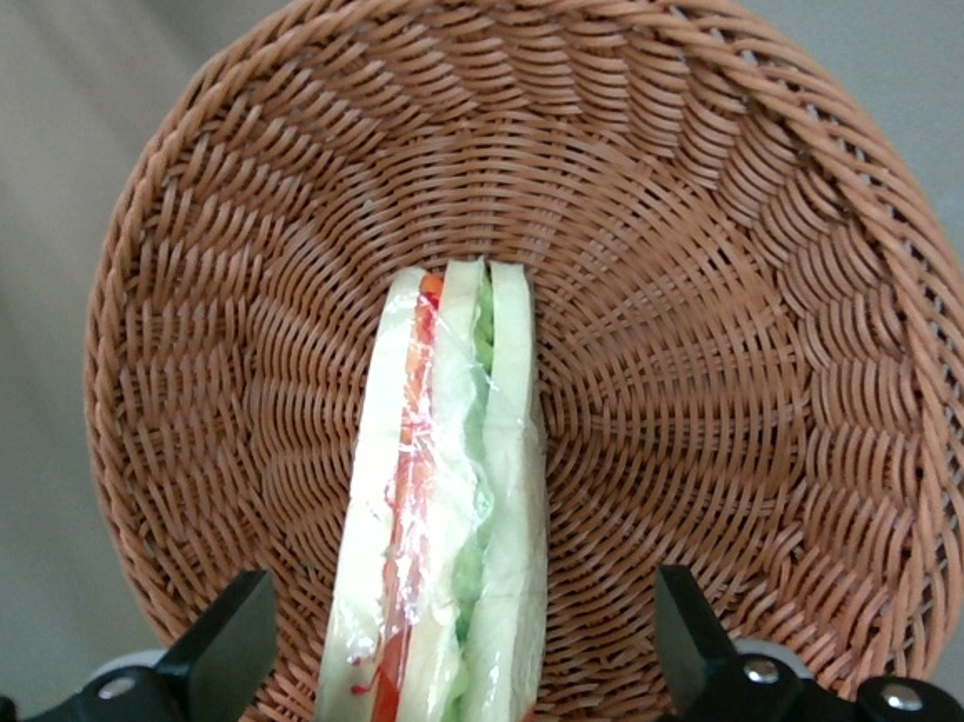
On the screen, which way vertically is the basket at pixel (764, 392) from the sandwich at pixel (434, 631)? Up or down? Up.
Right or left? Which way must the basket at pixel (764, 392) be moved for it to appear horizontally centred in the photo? Left.
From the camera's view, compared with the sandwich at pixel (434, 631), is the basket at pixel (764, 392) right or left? Right.
